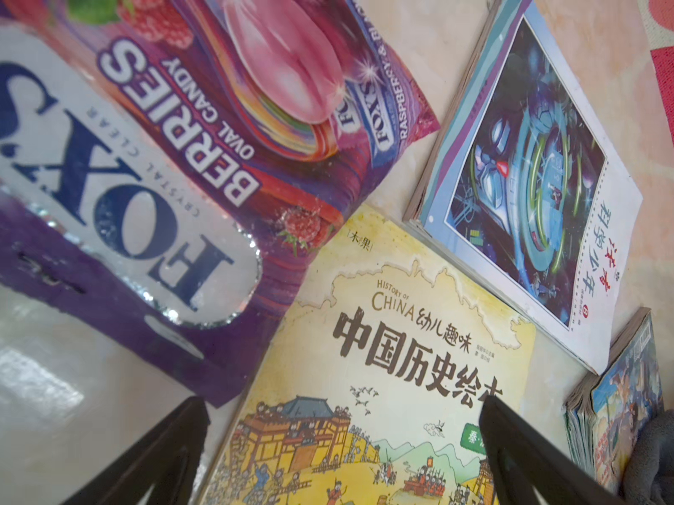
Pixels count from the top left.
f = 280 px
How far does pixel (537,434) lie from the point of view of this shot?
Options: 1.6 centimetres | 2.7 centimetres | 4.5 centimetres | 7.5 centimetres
7.5 centimetres
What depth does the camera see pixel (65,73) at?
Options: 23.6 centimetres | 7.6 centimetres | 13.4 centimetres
7.6 centimetres
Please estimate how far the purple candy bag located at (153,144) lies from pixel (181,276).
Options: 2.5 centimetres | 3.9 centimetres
3.9 centimetres
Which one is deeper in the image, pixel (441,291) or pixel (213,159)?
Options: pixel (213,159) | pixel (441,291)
pixel (441,291)
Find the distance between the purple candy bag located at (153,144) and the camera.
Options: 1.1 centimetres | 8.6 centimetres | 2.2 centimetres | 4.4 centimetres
8.6 centimetres
